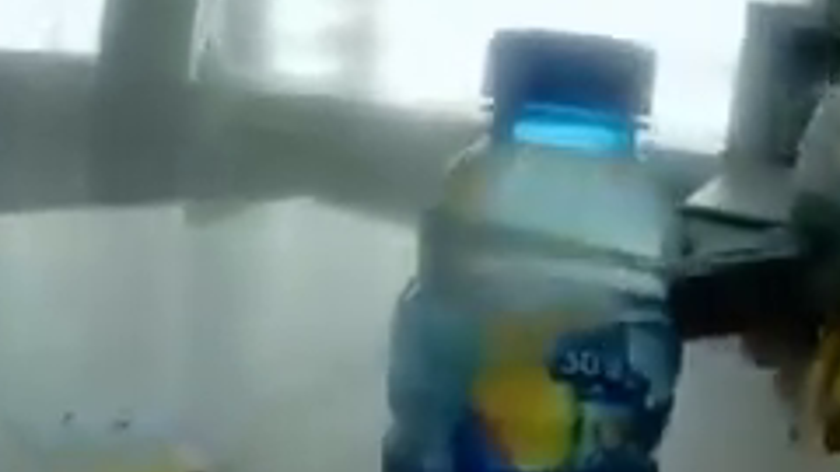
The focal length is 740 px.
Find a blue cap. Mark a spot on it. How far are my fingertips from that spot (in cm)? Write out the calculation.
Where the fingertips would meet: pixel (492, 467), depth ≈ 12.4 cm
Blue cap: pixel (558, 68), depth ≈ 15.8 cm
Ahead = object depth − fingertip depth = 15.8 − 12.4 = 3.4 cm
Right of the fingertips ≈ 1.4 cm
Down from the fingertips ≈ -7.5 cm
Distance = √(ahead² + right² + down²) = √(3.4² + 1.4² + (-7.5)²) = 8.4 cm
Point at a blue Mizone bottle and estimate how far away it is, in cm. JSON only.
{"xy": [537, 347], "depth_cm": 14.8}
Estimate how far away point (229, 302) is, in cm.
65.2
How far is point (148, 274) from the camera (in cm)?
69.4
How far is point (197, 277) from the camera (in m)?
0.72
